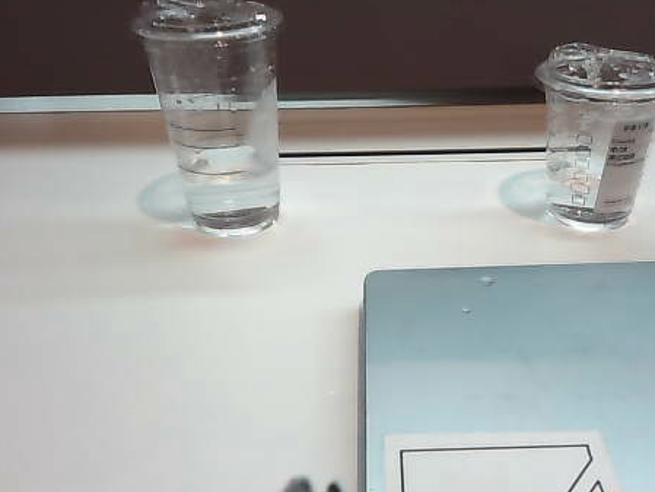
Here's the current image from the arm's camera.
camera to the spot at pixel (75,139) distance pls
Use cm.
67.5
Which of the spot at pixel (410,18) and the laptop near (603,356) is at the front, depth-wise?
laptop near (603,356)
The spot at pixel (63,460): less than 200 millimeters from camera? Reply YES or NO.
NO
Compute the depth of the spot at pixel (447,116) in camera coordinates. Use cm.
68.2
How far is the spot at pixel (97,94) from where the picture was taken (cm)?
72.6
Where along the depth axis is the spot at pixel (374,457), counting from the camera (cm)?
27.3
